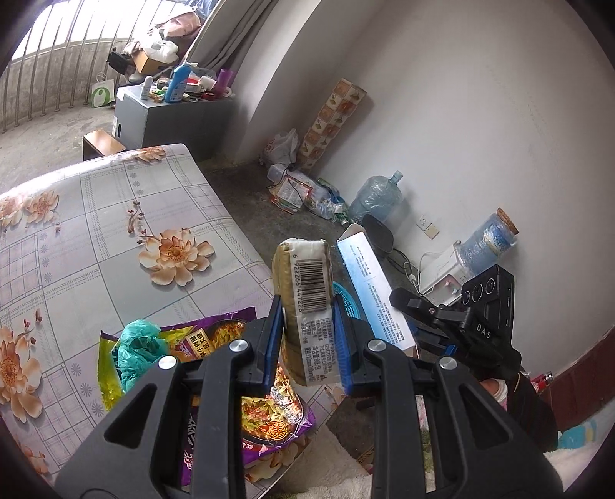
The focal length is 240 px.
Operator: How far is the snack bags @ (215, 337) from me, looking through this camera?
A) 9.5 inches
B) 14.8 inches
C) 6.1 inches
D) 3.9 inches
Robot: A
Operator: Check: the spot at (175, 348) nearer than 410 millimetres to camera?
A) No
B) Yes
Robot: B
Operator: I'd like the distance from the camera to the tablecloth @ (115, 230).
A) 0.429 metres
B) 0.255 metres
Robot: B
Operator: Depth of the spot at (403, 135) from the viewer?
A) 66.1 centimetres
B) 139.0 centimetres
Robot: B
